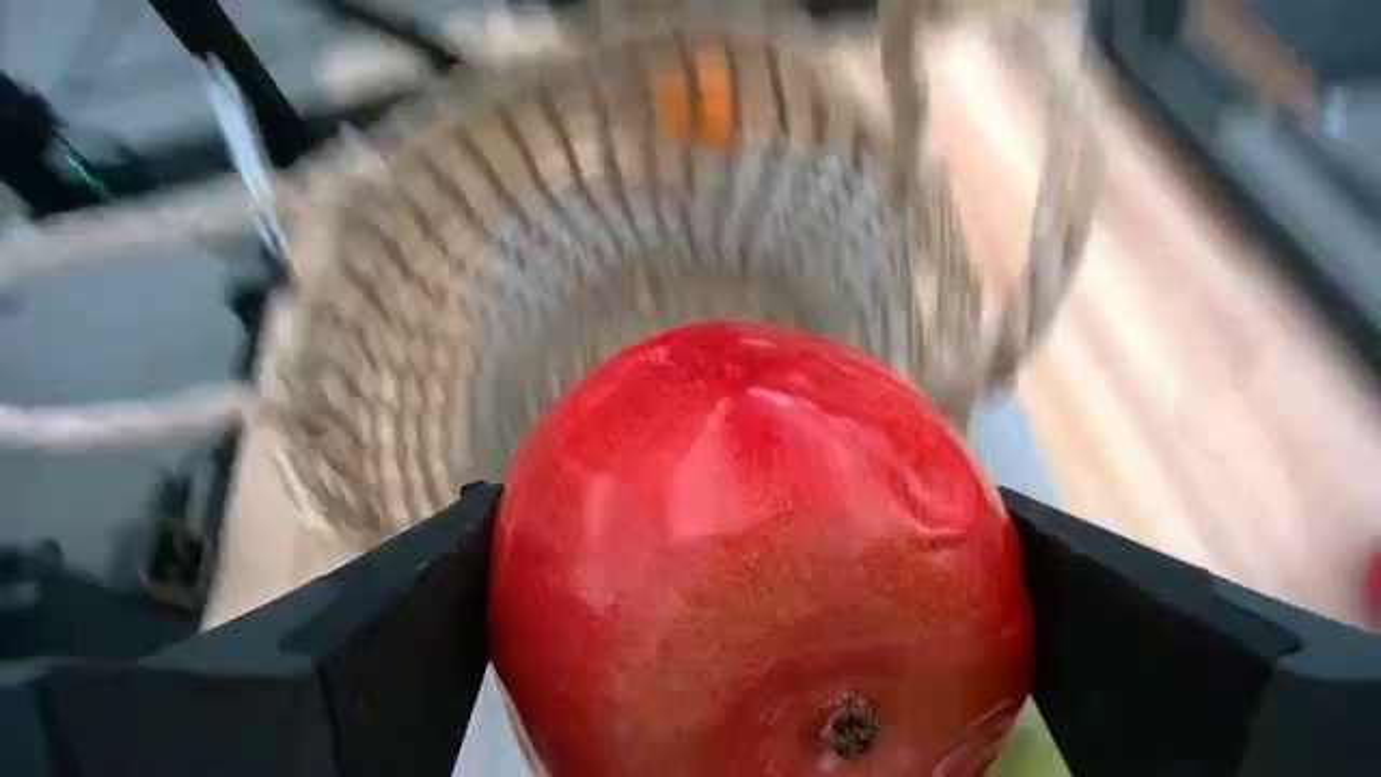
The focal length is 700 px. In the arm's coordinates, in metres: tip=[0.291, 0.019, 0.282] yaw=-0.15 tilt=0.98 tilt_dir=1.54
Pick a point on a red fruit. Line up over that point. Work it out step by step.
Red fruit: at (756, 564)
Spot straight below the gripper: (752, 511)
Gap right in the image ≈ 0.002 m
Gap up in the image ≈ -0.019 m
Image right, in the arm's axes = (cos(yaw), sin(yaw)) = (cos(-0.15), sin(-0.15)) = (0.989, -0.149)
Image up, in the arm's axes = (-sin(yaw), cos(yaw)) = (0.149, 0.989)
Move = gap right × image right + gap up × image up = 0.002 × (0.989, -0.149) + (-0.019) × (0.149, 0.989) = (-0.001, -0.019) m
New position = tip + move = (0.291, 0.019) + (-0.001, -0.019) = (0.290, 0.000) m
Distance to move = √((-0.001)² + (-0.019)²) = 0.019 m
Lined up already (within 0.02 m)? 0.019 < 0.02, so yes
